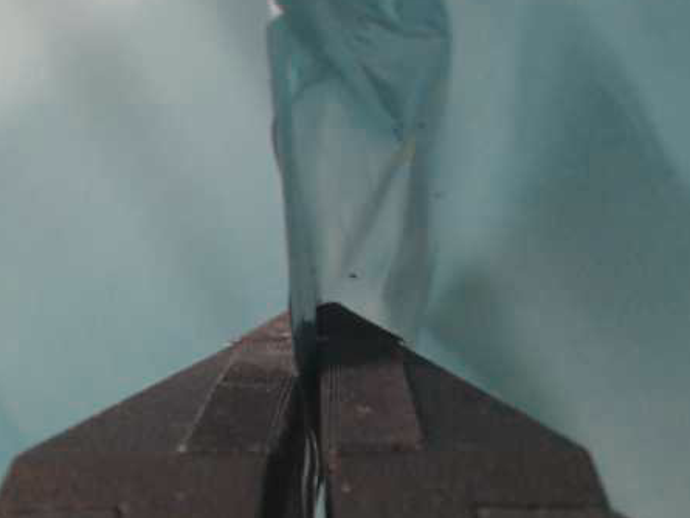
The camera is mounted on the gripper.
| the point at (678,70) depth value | 27.7 cm |
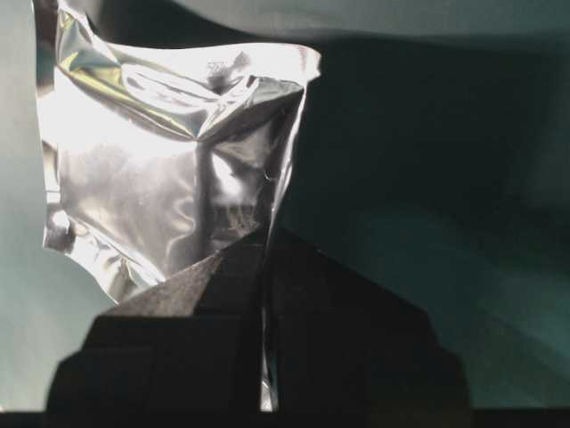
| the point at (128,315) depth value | 9.1 cm |
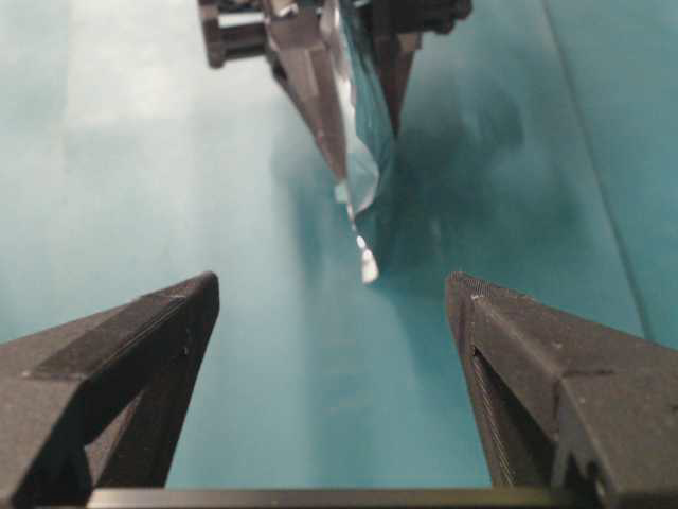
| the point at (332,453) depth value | 35.8 cm |
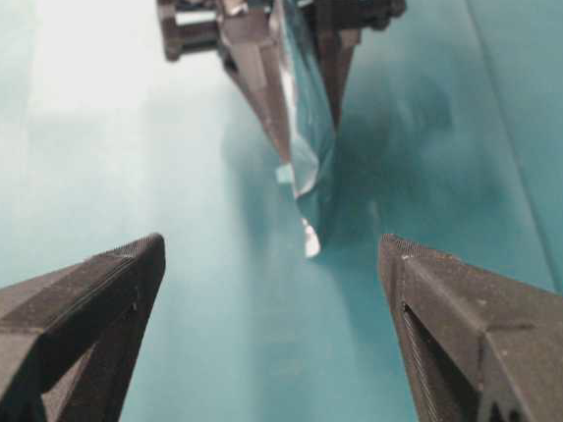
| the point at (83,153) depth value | 44.3 cm |
